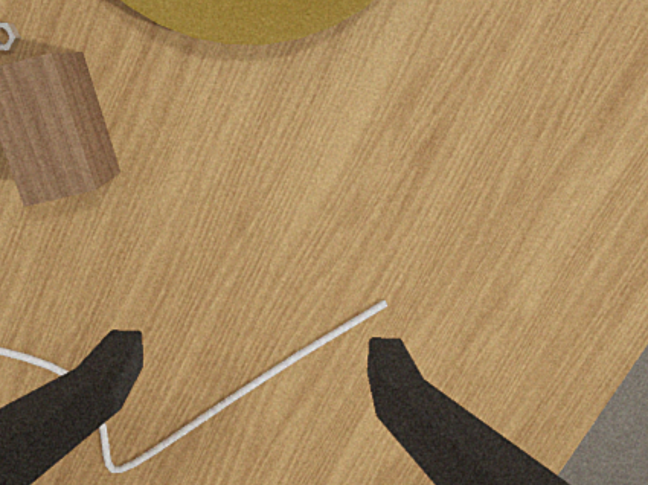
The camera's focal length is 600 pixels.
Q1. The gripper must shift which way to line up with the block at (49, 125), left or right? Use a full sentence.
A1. Relative to the end effector, the block at (49, 125) falls on the left.

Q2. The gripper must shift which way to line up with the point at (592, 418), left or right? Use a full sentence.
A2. Relative to the end effector, the point at (592, 418) falls on the right.

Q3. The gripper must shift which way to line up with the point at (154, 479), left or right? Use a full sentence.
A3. Relative to the end effector, the point at (154, 479) falls on the left.

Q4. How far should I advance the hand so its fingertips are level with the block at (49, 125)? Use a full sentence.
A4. Moving straight along its axis, the tool tip reaches the level of the block at (49, 125) after 195 mm.

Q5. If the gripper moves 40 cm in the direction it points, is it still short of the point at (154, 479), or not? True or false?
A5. false

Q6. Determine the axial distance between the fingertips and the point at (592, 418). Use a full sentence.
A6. Depth-wise, along the approach, the point at (592, 418) lies in front of the fingers by 250 mm.

